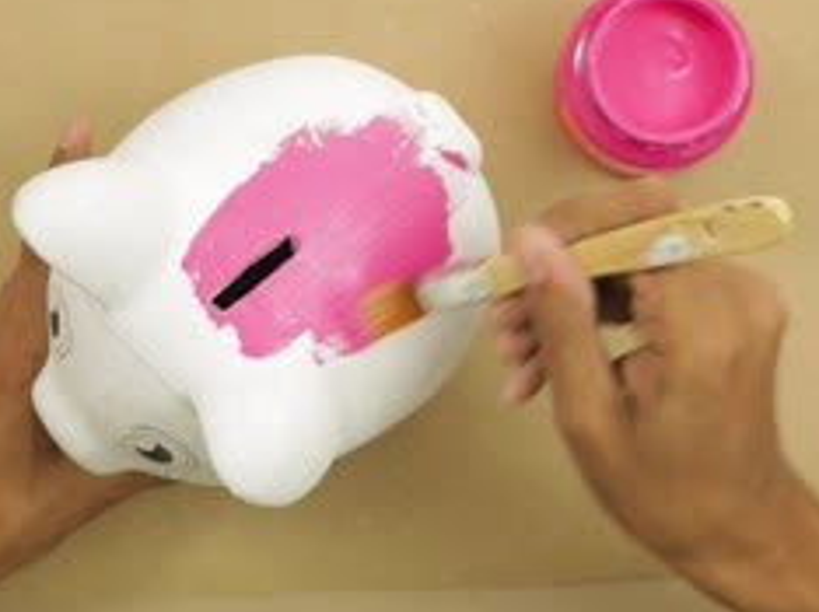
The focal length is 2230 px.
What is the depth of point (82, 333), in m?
0.697
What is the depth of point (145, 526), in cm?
86.8
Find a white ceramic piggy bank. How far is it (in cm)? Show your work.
Pixel: (253, 274)
Opposite edges: (54, 435), (453, 110)
Size in pixels = sqrt((453 - 54)**2 + (435 - 110)**2) = 515 px
True size ~ 15.9 cm
Distance = focal length * true size / size in pixels = 2230 * 15.9 / 515 = 68.8 cm
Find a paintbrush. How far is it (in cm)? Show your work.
Pixel: (589, 257)
Opposite edges: (362, 312), (792, 215)
Size in pixels = sqrt((792 - 362)**2 + (312 - 215)**2) = 441 px
True size ~ 13.1 cm
Distance = focal length * true size / size in pixels = 2230 * 13.1 / 441 = 66.2 cm
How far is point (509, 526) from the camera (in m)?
0.858
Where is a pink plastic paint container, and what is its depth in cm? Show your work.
Pixel: (652, 78)
Opposite edges: (582, 148), (726, 8)
Size in pixels = sqrt((726 - 582)**2 + (148 - 8)**2) = 201 px
True size ~ 7.5 cm
Distance = focal length * true size / size in pixels = 2230 * 7.5 / 201 = 83.2 cm
